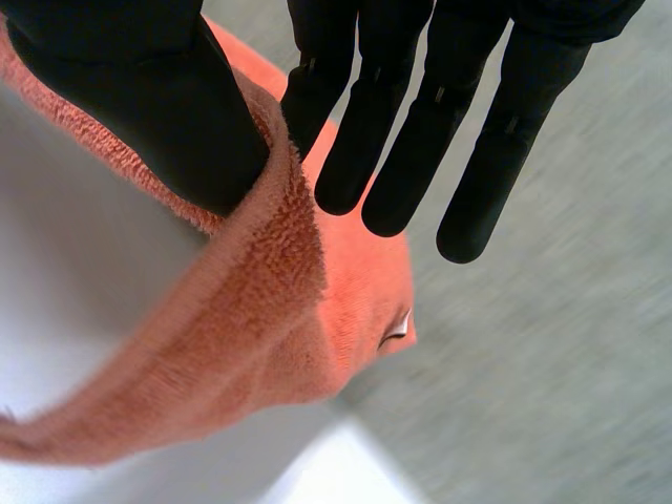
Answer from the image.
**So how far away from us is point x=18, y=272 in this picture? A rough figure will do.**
About 32 cm.

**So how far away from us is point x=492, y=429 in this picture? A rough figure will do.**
About 49 cm.

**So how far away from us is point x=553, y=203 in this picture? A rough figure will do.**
About 47 cm.

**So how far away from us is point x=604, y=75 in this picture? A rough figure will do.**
About 46 cm.

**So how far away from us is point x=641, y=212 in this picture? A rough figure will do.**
About 44 cm.

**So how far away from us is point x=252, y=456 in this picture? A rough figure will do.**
About 36 cm.

